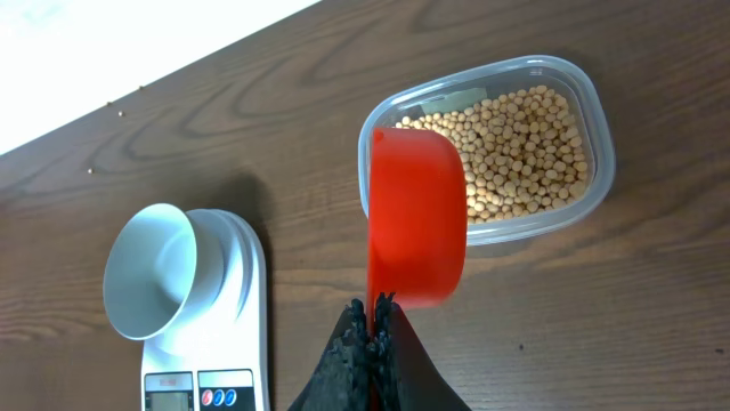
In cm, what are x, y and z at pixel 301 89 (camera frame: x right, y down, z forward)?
(-6.8, -13.0, 42.2)

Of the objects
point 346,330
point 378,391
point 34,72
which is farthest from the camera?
point 34,72

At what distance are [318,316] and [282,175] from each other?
155 millimetres

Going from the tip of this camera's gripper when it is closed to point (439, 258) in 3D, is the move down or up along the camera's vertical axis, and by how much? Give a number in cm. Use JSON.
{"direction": "up", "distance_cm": 2.0}

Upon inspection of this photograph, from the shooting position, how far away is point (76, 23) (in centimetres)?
44.2

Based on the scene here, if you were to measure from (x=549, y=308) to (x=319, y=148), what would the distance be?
0.255m

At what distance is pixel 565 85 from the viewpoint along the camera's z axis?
0.239 meters

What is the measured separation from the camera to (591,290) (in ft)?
0.843

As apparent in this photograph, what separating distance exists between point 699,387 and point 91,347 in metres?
0.592

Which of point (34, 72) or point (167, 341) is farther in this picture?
point (34, 72)

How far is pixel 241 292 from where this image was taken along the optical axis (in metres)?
0.339

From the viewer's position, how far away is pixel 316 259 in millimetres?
355

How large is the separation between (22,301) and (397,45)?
0.645 metres

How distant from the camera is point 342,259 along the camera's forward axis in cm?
34.4

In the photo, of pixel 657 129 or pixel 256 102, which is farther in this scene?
pixel 256 102

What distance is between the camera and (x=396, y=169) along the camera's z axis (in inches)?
4.19

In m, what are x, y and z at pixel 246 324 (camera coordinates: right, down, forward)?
(-0.106, 0.112, 0.342)

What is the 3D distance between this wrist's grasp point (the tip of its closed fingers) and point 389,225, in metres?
0.031

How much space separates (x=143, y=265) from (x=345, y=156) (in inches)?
9.13

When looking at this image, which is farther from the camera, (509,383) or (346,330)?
(509,383)

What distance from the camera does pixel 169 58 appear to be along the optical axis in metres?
0.510

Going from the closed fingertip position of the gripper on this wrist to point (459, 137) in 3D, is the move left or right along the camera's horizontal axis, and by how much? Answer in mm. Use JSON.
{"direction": "right", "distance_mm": 72}

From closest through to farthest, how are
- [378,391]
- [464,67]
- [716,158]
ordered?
1. [378,391]
2. [716,158]
3. [464,67]

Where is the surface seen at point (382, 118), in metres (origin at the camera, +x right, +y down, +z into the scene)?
(0.016, -0.065, 0.281)

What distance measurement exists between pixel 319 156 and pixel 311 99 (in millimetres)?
72

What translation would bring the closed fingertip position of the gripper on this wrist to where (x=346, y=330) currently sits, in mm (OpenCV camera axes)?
(-3, -7, -12)

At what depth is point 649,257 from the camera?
0.248 m
